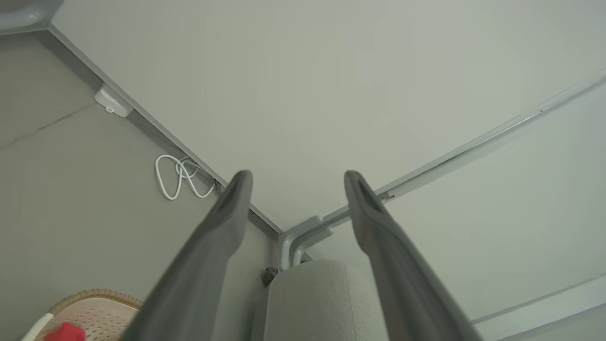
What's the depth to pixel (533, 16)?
Approx. 55.6cm

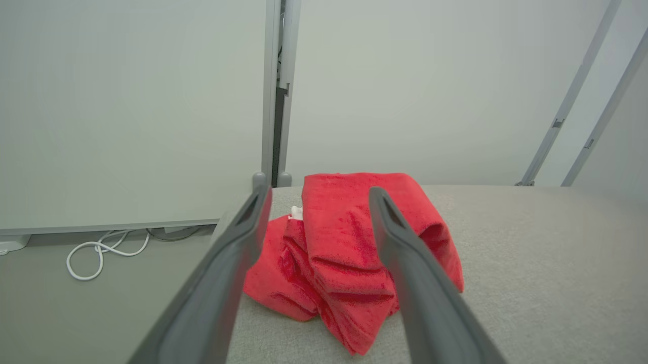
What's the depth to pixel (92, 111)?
Approx. 55.6cm

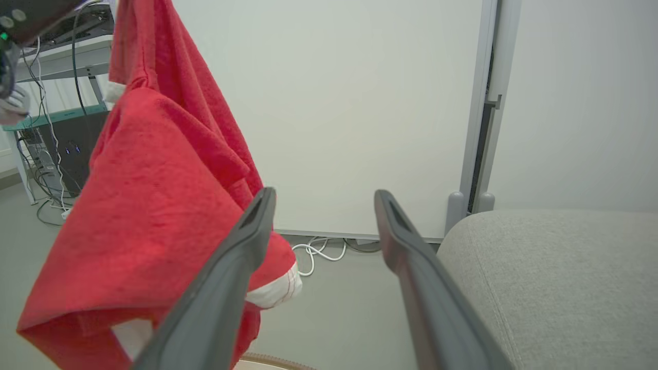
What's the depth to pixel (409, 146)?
Approx. 68.7cm

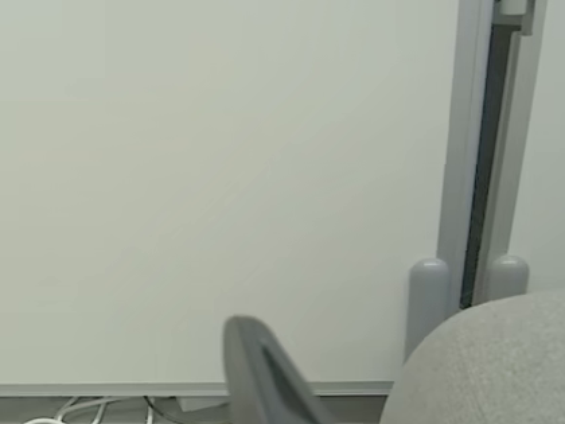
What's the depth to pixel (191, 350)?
Approx. 81.8cm

